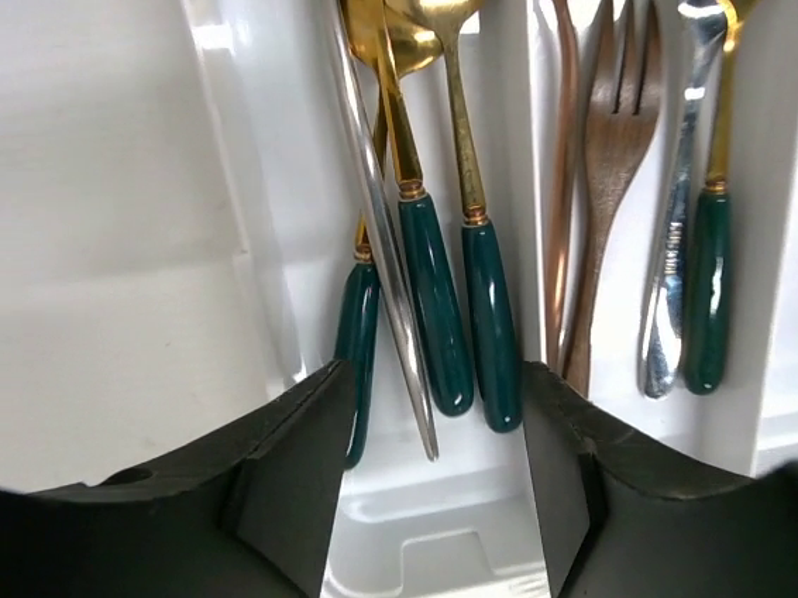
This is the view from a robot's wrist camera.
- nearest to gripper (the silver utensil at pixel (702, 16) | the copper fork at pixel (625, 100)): the copper fork
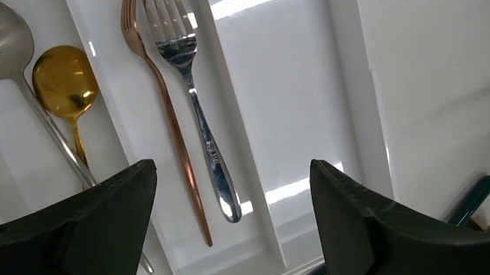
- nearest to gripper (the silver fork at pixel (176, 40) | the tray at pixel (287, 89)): the silver fork
